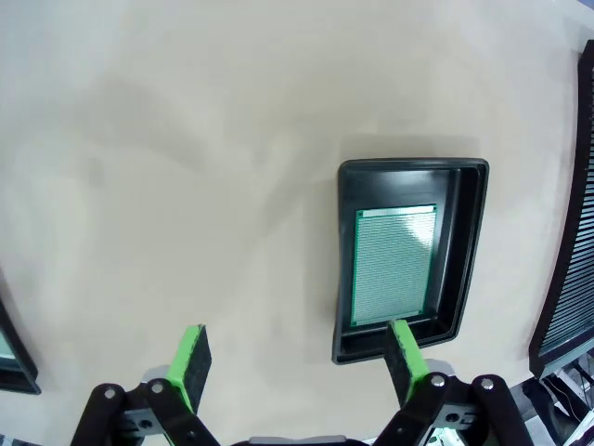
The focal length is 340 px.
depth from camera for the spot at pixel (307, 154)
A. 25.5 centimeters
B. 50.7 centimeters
A
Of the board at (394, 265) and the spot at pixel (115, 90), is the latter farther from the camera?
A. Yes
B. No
B
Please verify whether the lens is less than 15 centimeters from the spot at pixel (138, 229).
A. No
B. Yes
A
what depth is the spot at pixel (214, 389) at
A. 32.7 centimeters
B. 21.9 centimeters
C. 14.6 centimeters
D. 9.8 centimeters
A
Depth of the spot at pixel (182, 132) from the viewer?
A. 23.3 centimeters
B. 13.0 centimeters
A
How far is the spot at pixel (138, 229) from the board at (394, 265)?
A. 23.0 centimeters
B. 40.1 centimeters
A
